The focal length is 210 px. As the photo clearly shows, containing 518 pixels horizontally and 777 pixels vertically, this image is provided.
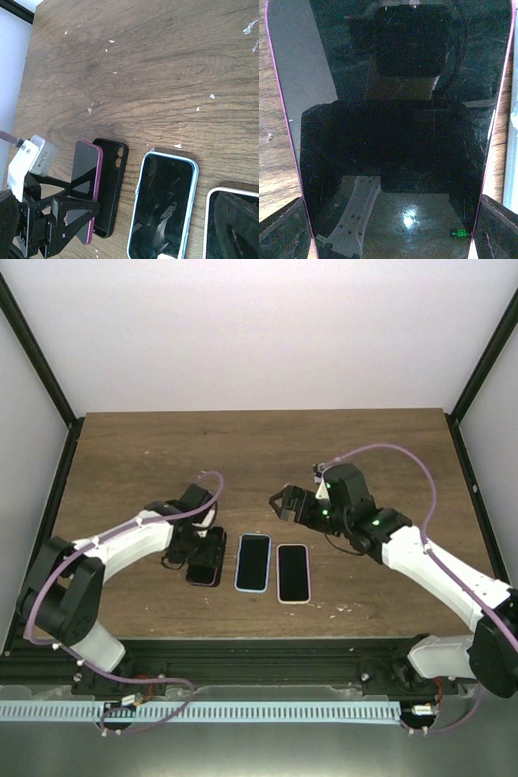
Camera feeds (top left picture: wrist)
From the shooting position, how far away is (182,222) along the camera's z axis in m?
0.250

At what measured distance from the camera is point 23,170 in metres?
0.229

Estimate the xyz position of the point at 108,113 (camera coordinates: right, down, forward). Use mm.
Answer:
(-37, -28, 374)

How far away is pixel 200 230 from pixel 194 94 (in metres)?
0.167

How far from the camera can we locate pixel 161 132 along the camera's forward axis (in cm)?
30.3

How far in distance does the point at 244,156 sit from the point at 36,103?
0.498m

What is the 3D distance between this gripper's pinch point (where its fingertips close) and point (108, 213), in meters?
0.250

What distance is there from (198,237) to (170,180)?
7.1 centimetres

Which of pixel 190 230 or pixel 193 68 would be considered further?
pixel 193 68

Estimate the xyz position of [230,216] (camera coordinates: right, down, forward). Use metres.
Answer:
(0.040, 0.034, 0.085)

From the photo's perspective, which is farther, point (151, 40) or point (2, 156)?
point (2, 156)

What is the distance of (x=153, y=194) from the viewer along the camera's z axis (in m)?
0.279

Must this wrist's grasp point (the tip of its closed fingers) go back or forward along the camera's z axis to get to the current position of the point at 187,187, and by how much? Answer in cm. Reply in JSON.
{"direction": "forward", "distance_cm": 15.9}

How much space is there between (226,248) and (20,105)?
65.0 cm

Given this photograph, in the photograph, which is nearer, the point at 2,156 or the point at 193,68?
the point at 193,68

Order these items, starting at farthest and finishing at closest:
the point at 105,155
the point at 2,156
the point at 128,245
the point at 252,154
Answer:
1. the point at 2,156
2. the point at 105,155
3. the point at 128,245
4. the point at 252,154

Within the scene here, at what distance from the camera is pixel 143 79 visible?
33.9 centimetres

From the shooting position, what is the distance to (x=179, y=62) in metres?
0.306

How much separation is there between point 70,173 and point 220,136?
282mm

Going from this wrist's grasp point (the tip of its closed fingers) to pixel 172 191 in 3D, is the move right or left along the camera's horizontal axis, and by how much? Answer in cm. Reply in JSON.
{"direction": "right", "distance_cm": 5.9}

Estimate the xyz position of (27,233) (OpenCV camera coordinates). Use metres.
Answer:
(-0.110, 0.112, 0.217)

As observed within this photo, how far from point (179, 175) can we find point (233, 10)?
0.218 m

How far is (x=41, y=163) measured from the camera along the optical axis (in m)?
0.237

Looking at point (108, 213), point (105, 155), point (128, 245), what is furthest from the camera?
point (105, 155)

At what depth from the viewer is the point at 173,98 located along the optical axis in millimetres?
300

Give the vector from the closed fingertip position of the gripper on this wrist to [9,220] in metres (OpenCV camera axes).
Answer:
(-0.044, 0.004, -0.011)

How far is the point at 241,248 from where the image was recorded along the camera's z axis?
0.083m
